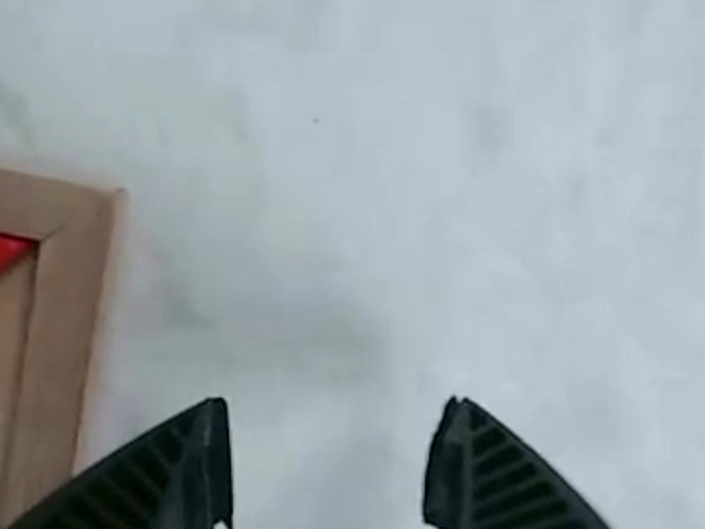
Q1. Estimate the camera's range to pixel (277, 118). I need it in centimeters.
A1. 13.2 centimeters.

Q2. what depth is pixel (284, 449) at
I need it in centimeters.
A2. 14.1 centimeters.

Q3. Less than 9.4 centimeters from the camera: is that where pixel (110, 89) is?
A3. No.

Q4. What's the depth to pixel (406, 473) (centimeters)?
A4. 14.3 centimeters.

Q5. Which is at a greater distance from the camera, pixel (206, 504) or pixel (423, 435)?
A5. Pixel (423, 435).

